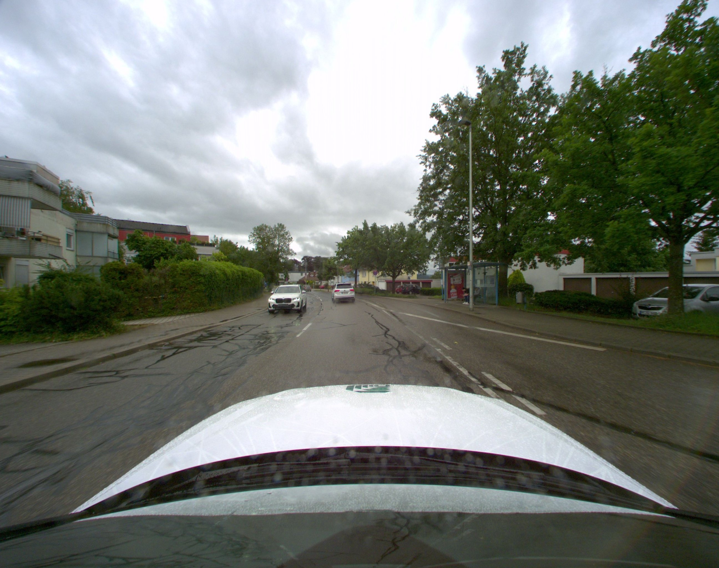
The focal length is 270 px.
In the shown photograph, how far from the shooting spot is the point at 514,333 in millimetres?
7535

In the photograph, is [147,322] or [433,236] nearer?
[147,322]

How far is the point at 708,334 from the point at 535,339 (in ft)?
12.9

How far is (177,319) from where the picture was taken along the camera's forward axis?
12459 mm

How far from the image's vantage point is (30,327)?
785 cm

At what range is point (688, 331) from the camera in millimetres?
6834

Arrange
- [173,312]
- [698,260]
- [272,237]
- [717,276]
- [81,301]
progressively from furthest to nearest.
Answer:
[272,237]
[698,260]
[717,276]
[173,312]
[81,301]

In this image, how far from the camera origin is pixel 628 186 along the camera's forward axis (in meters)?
5.42

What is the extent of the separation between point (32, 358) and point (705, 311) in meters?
17.5

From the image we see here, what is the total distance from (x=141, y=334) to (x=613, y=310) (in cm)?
1994

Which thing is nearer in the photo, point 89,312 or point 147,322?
point 89,312

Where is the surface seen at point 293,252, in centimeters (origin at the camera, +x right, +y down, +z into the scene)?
(-1327, -548, 5042)

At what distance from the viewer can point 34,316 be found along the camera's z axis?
7811 mm

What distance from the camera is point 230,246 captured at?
5764 centimetres

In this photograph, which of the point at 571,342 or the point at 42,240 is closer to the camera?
the point at 571,342

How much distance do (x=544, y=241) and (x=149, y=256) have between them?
106 feet

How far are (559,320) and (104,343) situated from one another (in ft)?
46.0

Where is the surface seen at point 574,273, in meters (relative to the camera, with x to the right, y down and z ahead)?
(21.29, -0.95, 27.36)

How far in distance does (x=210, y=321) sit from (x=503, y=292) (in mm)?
17150

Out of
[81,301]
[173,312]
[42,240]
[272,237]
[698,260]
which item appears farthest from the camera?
[272,237]

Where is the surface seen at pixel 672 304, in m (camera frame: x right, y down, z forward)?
(9.39, 0.68, 8.20)

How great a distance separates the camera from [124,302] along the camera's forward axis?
359 inches

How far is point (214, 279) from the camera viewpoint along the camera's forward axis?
52.9ft
